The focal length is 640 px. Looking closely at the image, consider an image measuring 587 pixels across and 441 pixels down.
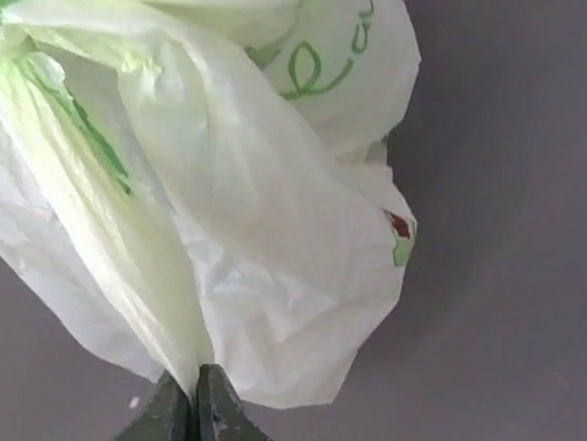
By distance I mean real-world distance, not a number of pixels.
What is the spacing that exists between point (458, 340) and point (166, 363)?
0.24 metres

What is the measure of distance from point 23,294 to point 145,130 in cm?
29.3

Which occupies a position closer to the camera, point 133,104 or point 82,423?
point 133,104

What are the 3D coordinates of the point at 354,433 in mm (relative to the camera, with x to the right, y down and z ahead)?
(33, 115, 343)

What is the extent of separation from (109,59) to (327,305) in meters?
0.10

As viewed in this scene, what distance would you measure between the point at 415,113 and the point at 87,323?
0.807 ft

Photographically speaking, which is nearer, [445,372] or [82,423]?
[445,372]

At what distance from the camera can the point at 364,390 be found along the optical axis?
1.132 ft

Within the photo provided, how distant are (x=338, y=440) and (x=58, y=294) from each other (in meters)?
0.23

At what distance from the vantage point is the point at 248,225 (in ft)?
0.57

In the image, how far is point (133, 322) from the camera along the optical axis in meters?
0.13

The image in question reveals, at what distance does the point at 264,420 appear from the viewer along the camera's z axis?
35.4cm

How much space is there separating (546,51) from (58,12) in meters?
0.28

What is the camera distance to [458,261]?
34.6 cm

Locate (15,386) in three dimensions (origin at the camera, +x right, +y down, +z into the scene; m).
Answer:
(-0.181, 0.107, 0.393)

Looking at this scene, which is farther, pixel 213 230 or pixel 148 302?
pixel 213 230

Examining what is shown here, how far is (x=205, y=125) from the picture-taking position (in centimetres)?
15.8

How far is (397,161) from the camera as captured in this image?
36.0 cm

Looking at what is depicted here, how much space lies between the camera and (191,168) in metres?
0.16

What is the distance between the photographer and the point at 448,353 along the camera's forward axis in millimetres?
339

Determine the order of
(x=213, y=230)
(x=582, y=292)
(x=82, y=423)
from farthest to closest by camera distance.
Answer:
(x=82, y=423), (x=582, y=292), (x=213, y=230)

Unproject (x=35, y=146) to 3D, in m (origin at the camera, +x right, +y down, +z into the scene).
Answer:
(-0.059, -0.017, 0.143)

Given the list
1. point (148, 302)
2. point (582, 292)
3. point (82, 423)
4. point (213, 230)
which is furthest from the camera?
point (82, 423)
